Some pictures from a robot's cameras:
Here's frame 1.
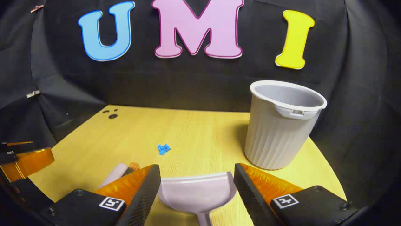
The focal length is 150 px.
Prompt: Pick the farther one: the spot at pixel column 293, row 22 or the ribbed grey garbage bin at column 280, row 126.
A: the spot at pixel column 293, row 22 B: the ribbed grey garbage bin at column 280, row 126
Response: A: the spot at pixel column 293, row 22

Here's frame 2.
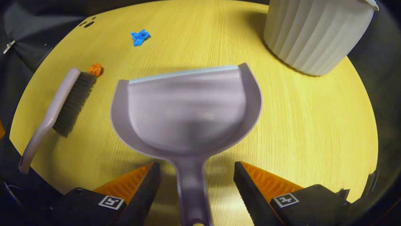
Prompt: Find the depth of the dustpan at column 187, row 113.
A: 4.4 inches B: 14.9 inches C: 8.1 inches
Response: C: 8.1 inches

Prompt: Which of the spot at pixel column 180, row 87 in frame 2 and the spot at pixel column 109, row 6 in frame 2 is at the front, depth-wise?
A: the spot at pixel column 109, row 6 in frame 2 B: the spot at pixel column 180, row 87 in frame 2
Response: B: the spot at pixel column 180, row 87 in frame 2

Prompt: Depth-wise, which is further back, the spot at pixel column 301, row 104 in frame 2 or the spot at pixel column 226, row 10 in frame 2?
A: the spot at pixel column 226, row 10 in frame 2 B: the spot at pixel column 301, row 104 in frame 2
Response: A: the spot at pixel column 226, row 10 in frame 2

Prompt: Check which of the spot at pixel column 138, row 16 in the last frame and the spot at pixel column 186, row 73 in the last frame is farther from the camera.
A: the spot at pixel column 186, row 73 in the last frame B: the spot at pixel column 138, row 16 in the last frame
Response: B: the spot at pixel column 138, row 16 in the last frame

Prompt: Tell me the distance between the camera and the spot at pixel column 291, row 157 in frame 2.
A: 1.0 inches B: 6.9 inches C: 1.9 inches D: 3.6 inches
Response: B: 6.9 inches

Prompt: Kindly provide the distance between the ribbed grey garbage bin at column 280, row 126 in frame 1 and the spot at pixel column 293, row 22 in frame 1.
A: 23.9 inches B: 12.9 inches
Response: A: 23.9 inches

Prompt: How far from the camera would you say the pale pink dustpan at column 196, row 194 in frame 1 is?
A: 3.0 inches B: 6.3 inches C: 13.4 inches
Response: C: 13.4 inches

